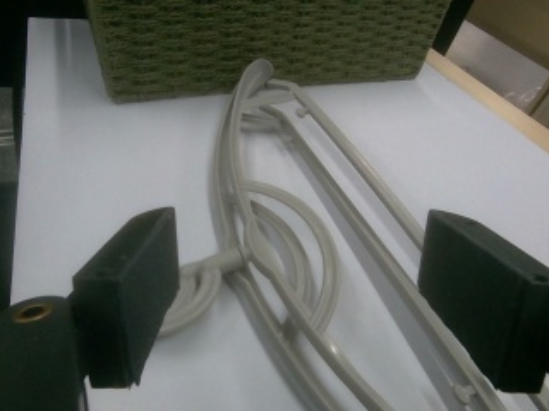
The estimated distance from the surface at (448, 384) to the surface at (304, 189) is 0.17 m.
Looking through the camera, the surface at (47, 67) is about 0.37 m away.
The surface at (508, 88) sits 2.09 m from the camera.
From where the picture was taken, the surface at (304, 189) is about 0.31 m away.
